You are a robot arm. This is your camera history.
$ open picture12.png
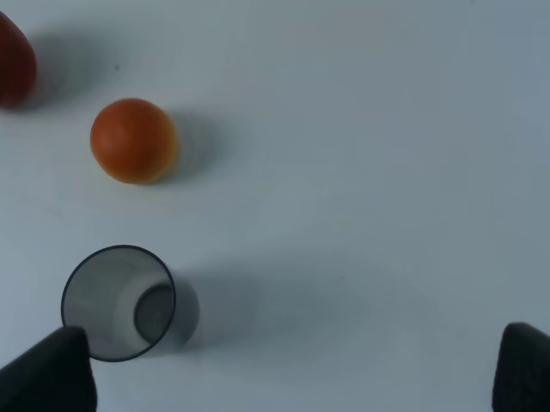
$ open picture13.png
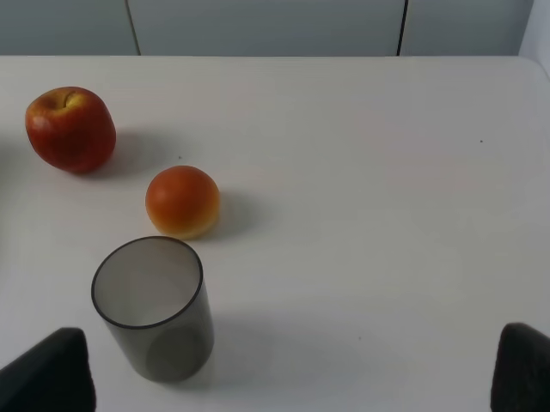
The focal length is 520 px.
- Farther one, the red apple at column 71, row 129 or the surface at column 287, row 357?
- the red apple at column 71, row 129
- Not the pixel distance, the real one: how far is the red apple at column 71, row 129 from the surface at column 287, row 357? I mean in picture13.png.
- 27.5 centimetres
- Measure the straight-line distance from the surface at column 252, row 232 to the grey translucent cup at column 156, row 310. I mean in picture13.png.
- 11.5 centimetres
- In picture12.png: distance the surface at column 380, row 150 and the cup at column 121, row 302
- 23.4 centimetres
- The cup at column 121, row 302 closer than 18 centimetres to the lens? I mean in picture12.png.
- no
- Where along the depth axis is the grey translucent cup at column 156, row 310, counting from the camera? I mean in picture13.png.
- 39.7 centimetres
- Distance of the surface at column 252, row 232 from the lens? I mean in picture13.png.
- 46.9 centimetres
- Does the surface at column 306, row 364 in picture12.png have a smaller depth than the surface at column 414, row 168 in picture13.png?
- yes
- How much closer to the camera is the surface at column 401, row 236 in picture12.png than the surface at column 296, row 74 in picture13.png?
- 20.2 centimetres
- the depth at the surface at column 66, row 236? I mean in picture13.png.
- 46.6 centimetres
